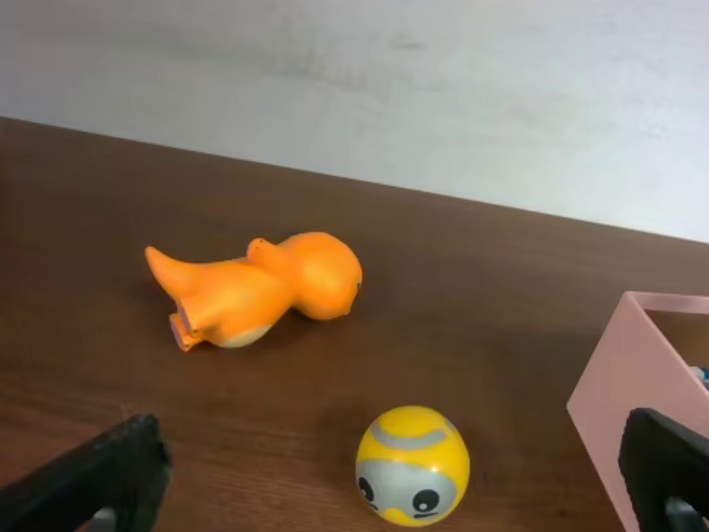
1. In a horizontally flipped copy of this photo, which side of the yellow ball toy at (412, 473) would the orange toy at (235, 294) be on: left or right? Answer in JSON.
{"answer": "right"}
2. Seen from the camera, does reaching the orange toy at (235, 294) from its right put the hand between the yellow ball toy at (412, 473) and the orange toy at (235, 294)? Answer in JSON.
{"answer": "yes"}
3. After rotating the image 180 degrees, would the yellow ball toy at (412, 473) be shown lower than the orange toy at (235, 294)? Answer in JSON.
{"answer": "no"}
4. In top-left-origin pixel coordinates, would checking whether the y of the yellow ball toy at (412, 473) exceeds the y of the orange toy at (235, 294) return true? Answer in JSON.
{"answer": "yes"}
